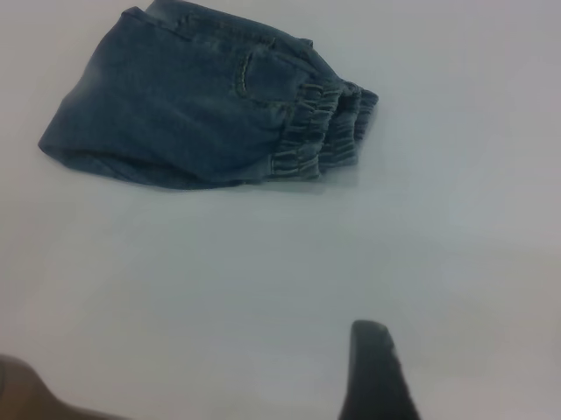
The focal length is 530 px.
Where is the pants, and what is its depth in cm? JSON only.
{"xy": [194, 115], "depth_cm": 54.3}
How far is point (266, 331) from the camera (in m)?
0.427
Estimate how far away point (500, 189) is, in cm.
50.3
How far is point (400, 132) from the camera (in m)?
0.542
